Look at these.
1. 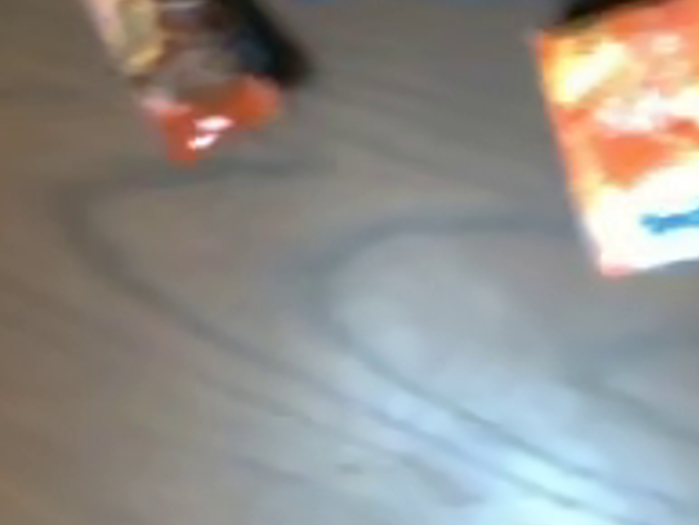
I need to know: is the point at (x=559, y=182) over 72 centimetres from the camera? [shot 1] no
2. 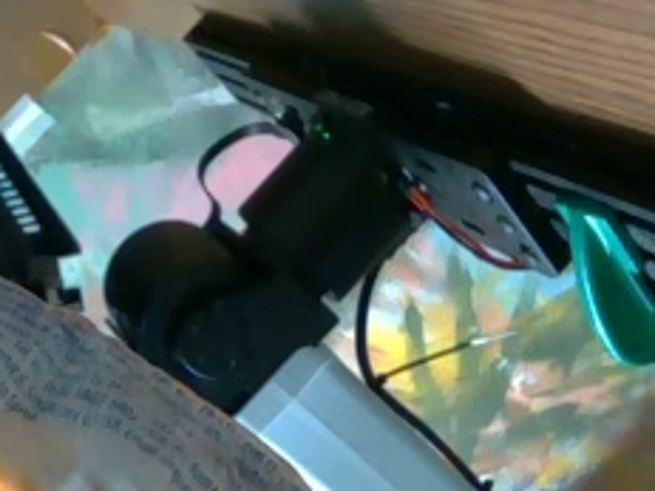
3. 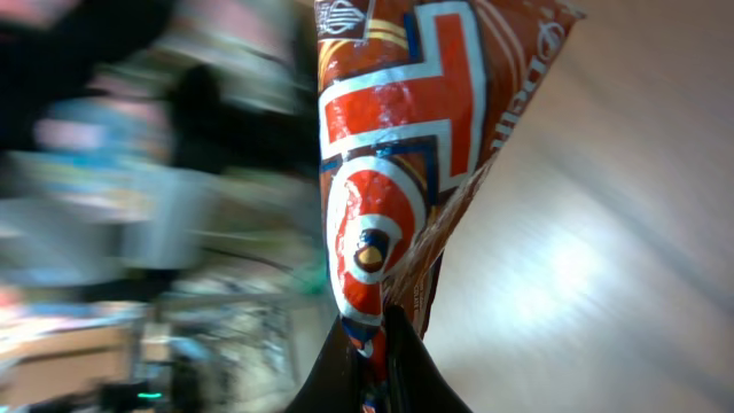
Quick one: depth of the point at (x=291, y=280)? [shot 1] around 40.0 centimetres
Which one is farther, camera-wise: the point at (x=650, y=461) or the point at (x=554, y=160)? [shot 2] the point at (x=650, y=461)
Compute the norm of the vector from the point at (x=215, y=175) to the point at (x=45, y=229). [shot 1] around 7.4 centimetres
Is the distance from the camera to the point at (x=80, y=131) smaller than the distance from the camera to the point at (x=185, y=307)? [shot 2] no
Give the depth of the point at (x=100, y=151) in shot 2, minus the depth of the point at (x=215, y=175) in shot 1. 58.4 centimetres
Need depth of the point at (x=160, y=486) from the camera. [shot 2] around 8.2 centimetres
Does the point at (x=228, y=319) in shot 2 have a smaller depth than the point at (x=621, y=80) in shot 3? no
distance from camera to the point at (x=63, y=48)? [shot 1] around 41.0 centimetres
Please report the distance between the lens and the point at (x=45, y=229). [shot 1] around 43.0 centimetres
